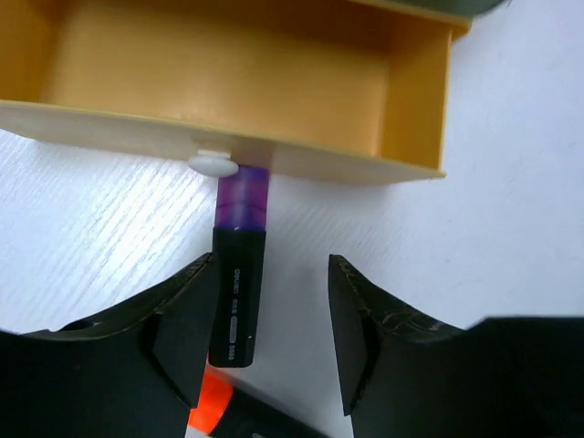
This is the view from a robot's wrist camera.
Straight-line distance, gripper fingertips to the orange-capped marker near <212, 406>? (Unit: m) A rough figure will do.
around 0.09 meters

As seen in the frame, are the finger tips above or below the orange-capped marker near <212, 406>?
above

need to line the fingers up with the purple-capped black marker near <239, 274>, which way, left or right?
left

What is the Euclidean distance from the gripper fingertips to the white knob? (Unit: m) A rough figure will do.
around 0.05 meters

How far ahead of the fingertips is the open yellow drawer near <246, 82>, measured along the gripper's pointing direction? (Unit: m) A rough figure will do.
around 0.10 meters

